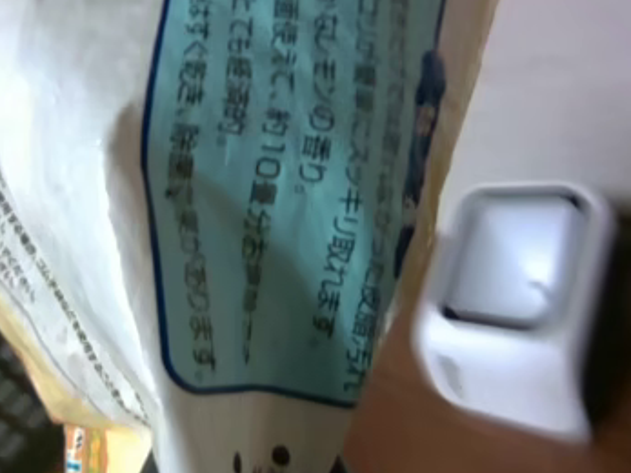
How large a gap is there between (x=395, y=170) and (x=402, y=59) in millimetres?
14

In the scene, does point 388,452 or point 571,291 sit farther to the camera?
point 388,452

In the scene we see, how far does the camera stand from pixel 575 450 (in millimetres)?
333

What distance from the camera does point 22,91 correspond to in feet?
0.240

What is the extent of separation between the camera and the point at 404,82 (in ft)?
0.246

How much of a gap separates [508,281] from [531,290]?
0.046 ft

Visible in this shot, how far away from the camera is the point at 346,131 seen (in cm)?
7.1

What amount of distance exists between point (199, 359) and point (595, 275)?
304 mm

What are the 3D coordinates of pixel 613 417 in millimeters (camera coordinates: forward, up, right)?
(337, -97, 156)

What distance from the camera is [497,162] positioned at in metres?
0.432

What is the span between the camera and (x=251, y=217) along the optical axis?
0.066 m

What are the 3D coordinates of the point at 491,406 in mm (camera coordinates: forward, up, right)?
(361, -100, 101)

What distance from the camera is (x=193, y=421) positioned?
0.202 feet

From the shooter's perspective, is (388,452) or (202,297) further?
(388,452)

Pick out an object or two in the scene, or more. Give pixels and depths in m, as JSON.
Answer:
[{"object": "packet", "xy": [246, 171], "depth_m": 0.067}, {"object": "scanner", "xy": [517, 304], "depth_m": 0.335}]

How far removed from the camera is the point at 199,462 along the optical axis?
0.061 meters

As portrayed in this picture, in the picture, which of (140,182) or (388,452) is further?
(388,452)

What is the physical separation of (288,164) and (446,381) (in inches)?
12.95
